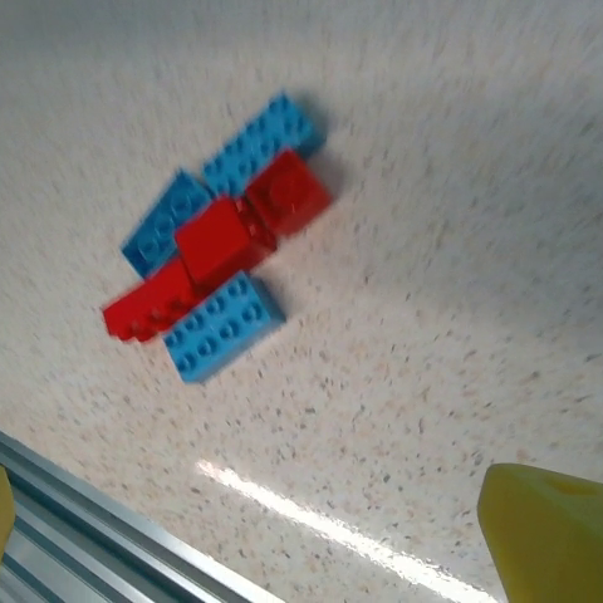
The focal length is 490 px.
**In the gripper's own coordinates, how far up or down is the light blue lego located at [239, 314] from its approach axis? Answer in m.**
In gripper coordinates, the vertical correction needed to align with the light blue lego located at [239, 314] is 0.04 meters down.

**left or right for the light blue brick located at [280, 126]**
For alignment with the light blue brick located at [280, 126], the direction of travel is right.

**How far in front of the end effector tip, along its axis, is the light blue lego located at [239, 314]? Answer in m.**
The approach depth from the fingertips to the light blue lego located at [239, 314] is about 0.16 meters.

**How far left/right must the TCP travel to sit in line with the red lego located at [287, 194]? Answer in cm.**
The side-to-side move that centers the gripper on the red lego located at [287, 194] is 2 centimeters right.

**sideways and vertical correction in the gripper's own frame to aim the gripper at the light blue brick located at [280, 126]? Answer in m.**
In the tool frame, pointing the fingers straight at the light blue brick located at [280, 126] calls for a shift of 0.02 meters right and 0.04 meters up.

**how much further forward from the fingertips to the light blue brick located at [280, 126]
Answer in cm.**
The forward offset of the light blue brick located at [280, 126] from the gripper's fingertips along the approach axis is 20 centimeters.

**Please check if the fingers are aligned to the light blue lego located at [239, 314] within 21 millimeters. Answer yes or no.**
no

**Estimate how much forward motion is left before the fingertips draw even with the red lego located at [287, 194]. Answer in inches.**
Along the tool axis, the red lego located at [287, 194] sits beyond the tool tip by 7 inches.

